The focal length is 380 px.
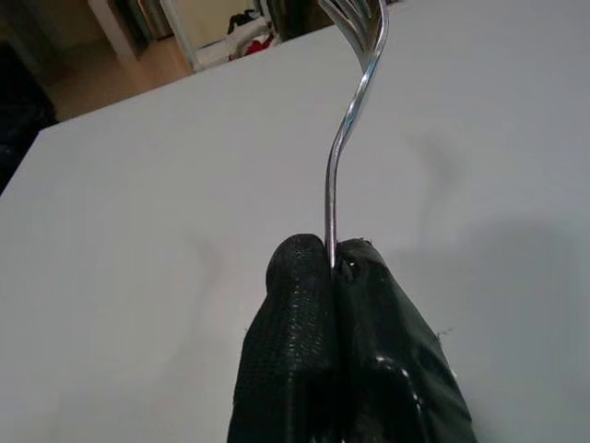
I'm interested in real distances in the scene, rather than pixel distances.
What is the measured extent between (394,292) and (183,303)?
197mm

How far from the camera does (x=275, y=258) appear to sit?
0.294 feet

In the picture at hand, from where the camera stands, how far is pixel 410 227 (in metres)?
0.243

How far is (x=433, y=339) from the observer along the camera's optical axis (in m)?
0.066

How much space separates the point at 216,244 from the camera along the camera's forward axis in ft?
0.895

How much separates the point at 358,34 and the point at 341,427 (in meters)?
0.099

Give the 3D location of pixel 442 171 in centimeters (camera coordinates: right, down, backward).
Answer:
(10.4, -3.7, -27.3)

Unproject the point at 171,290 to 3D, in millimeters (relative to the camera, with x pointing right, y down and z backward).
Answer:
(-84, 45, -249)

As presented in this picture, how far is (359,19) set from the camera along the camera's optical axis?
104 mm

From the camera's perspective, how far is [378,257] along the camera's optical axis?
0.276 feet

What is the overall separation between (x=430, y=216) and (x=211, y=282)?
0.491ft

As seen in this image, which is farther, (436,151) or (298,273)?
(436,151)

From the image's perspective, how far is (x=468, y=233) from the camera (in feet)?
0.757

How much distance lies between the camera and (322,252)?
0.085 meters

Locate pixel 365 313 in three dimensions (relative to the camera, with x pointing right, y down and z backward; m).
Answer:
(0.011, 0.015, -0.064)

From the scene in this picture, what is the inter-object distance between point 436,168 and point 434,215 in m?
0.048

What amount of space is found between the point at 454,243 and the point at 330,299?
0.593 feet

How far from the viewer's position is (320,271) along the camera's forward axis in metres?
0.076

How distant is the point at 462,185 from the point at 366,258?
0.681 ft
